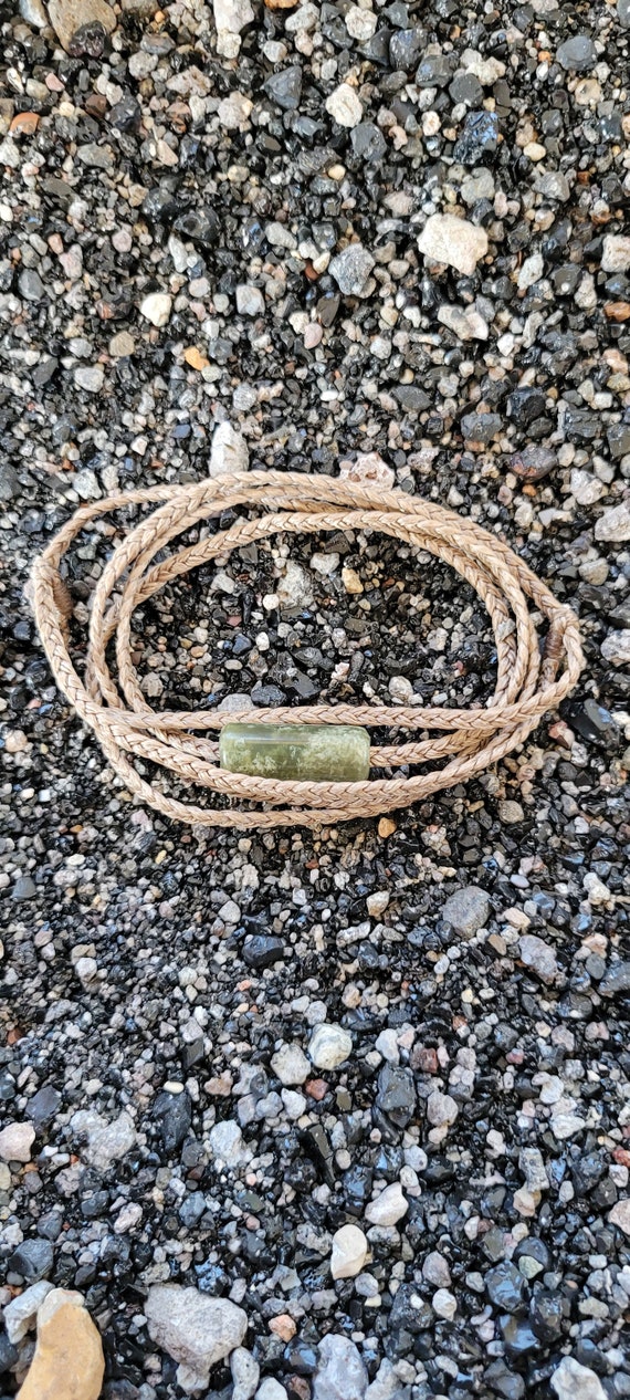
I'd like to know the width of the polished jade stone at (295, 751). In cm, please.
0.9 cm
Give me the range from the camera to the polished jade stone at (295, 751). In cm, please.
17.9 cm
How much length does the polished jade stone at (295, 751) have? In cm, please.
2.5 cm
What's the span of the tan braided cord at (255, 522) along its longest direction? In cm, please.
9.5 cm
